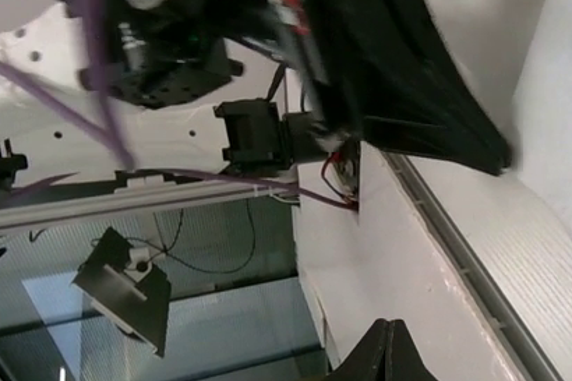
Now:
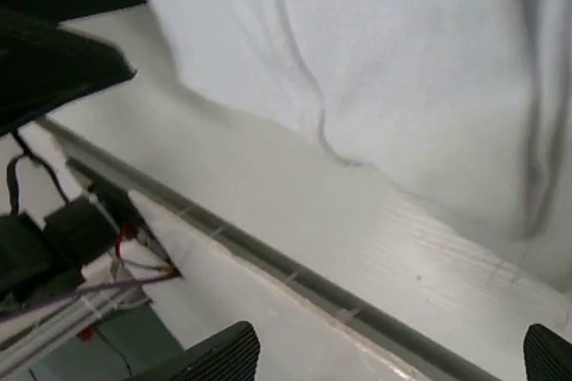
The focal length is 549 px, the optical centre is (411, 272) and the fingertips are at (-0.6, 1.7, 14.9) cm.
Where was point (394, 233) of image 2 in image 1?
out of view
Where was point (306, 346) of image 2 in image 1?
[438, 324]
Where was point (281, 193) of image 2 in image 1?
[512, 222]
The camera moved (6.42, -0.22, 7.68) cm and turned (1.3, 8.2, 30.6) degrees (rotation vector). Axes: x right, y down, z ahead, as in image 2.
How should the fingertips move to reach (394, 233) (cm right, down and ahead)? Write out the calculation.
Same point in image 1: out of view, so can't triangulate
Depth ≈ 21.5 cm
Right of the camera = (x − centre x) × depth ÷ focal length = (394 − 411) × 21.5 ÷ 549 = -0.7 cm
Down from the camera = (y − centre y) × depth ÷ focal length = (233 − 272) × 21.5 ÷ 549 = -1.5 cm
From the fingertips = (right, down, depth) − fingertips = (-0.7, -1.5, 21.5) − (-0.6, 1.7, 14.9) = (-0.1, -3.2, 6.6) cm
Between the fingers? no
